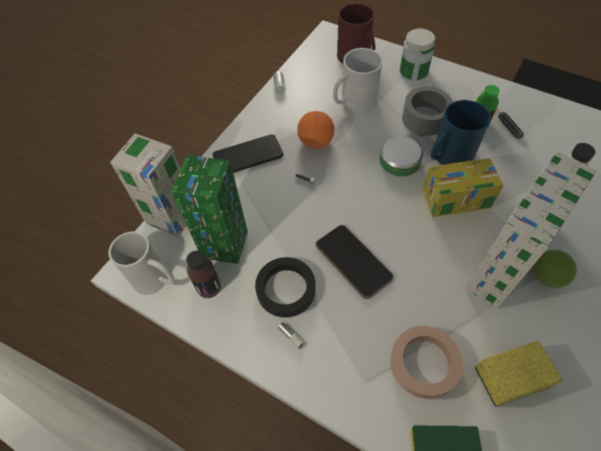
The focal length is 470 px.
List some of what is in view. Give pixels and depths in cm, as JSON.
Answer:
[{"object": "jar", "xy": [417, 54], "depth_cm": 105.1}, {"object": "box", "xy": [461, 187], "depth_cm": 85.4}, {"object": "screwdriver", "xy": [510, 124], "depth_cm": 101.1}]

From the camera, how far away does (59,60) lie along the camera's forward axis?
2.331 metres

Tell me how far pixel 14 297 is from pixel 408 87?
148.7cm

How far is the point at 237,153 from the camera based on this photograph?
39.50 inches

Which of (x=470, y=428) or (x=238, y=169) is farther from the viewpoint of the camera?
(x=238, y=169)

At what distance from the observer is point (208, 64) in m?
2.276

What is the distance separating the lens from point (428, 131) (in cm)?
100.9

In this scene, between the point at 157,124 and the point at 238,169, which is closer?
the point at 238,169

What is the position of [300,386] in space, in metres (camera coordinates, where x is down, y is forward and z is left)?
(0.258, 0.751, 0.001)

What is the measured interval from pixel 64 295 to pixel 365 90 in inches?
50.26

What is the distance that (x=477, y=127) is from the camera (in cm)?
95.2

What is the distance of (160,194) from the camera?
796 mm

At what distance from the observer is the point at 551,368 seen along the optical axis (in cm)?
71.3

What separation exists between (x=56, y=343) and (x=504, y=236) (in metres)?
1.460

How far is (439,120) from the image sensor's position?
0.987m

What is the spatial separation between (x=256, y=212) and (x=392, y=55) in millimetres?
561

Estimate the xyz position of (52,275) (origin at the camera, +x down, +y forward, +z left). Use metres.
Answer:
(0.181, 1.689, 0.895)

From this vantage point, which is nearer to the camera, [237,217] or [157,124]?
[237,217]
